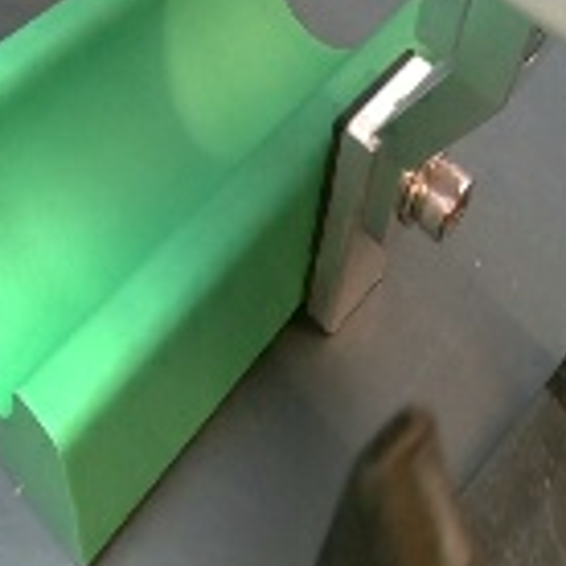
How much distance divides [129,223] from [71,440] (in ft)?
0.16

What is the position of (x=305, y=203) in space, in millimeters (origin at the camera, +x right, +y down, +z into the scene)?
(4, -11, 120)

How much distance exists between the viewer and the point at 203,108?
147 millimetres

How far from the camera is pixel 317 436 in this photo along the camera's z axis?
12.4 cm

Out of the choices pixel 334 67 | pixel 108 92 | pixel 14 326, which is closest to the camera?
pixel 14 326

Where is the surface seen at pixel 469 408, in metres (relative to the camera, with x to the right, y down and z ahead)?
(0.036, 0.019, 0.133)

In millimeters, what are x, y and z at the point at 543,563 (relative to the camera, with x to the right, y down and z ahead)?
(42, 35, 112)

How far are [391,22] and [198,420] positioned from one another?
76mm

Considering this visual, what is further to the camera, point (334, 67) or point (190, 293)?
point (334, 67)

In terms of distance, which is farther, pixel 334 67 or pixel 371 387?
pixel 334 67

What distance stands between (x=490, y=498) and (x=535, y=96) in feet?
0.33

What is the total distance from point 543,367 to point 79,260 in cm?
9.6

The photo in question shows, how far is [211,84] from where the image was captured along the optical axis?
0.15 metres

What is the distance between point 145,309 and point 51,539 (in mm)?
37

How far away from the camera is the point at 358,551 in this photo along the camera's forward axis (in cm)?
4.1

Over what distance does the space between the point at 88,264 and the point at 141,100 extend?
1.27 inches

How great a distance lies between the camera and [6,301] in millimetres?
115

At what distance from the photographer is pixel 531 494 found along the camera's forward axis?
0.12 metres

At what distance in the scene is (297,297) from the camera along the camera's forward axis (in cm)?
13.0

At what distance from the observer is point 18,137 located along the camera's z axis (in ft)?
0.39

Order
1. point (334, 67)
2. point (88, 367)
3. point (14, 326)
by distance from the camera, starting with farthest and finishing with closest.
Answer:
point (334, 67) > point (14, 326) > point (88, 367)

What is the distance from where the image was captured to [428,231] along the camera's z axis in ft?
0.40
